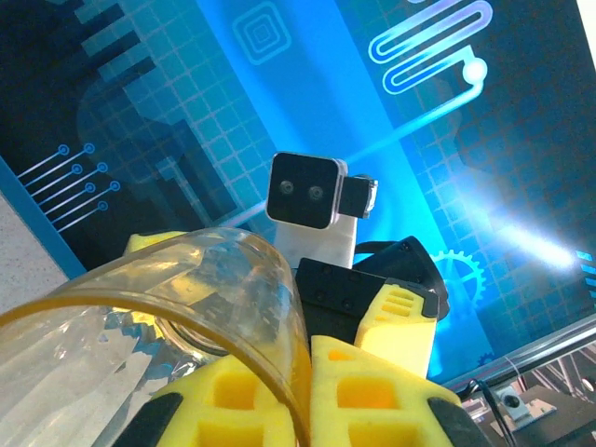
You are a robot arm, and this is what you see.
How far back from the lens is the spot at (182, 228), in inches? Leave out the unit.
25.5
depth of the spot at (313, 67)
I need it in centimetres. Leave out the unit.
58.2
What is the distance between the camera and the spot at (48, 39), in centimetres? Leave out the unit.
56.3
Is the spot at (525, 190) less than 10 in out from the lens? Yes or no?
No.
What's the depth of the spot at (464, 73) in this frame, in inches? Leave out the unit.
23.2
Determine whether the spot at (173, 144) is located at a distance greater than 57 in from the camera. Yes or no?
No.
